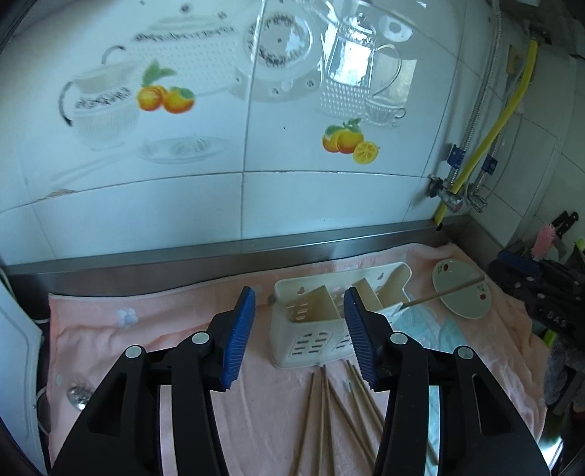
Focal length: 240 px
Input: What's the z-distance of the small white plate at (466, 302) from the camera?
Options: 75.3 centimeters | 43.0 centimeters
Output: 43.0 centimeters
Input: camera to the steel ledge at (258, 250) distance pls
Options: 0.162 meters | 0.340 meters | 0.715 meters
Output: 0.340 meters
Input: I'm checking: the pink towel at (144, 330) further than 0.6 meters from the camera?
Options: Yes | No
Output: No
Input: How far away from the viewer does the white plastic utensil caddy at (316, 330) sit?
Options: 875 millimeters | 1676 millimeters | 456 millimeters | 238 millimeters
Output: 238 millimeters
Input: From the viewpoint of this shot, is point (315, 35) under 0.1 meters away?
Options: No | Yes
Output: No
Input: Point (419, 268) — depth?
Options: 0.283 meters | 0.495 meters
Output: 0.495 meters
